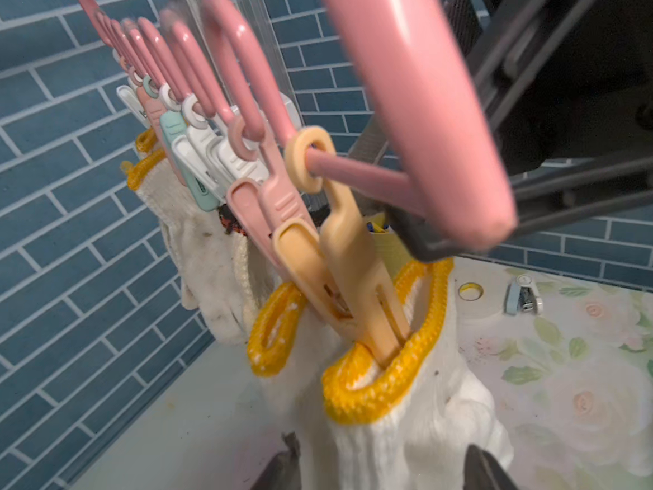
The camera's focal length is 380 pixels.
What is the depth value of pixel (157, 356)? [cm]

69.5 centimeters

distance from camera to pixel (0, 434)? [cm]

55.1 centimeters

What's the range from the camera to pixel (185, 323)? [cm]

72.4 centimeters

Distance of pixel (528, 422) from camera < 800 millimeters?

yes

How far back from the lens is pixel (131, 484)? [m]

0.556 meters

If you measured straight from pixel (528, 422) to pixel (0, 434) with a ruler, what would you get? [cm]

66.9 centimeters

